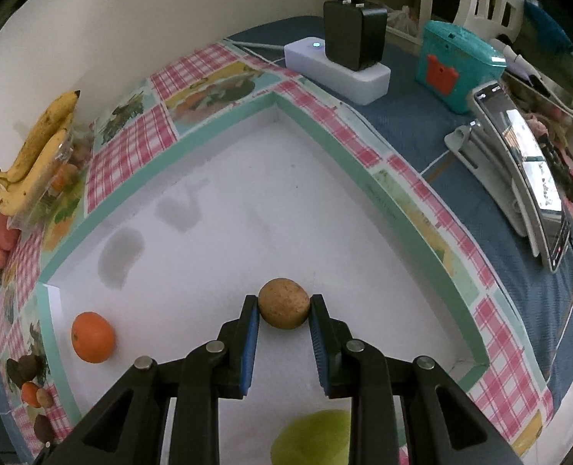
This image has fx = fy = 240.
What's the camera's distance to the spot at (404, 137) in centimetres?
Answer:
16.5 cm.
I want to know how far the spot at (315, 201) is from the spot at (159, 181). Report lengths in centimetres.
Answer:
11.9 cm.
The spot at (333, 144) closer than the spot at (159, 181)?
Answer:
Yes.
Would you say the spot at (447, 151) sits under 10 cm away from the camera?
Answer:
No.
